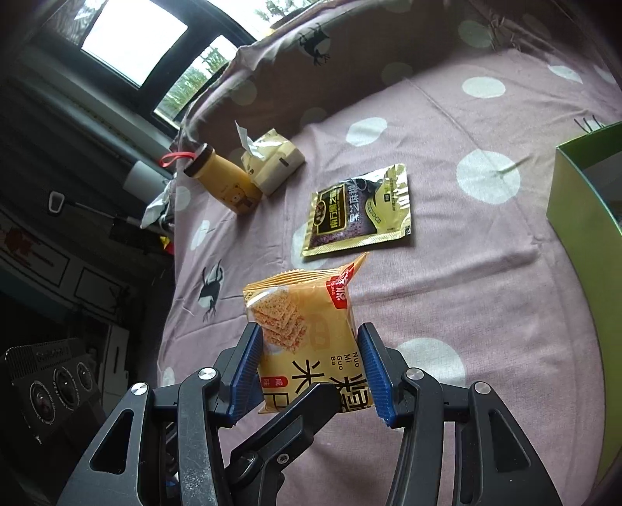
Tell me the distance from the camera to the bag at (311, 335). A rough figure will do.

4 in

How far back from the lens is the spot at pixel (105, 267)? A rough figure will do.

63 in

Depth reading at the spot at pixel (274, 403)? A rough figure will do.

4 in

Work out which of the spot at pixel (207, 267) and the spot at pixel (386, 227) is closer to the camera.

the spot at pixel (386, 227)

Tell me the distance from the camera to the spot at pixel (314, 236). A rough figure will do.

10 in

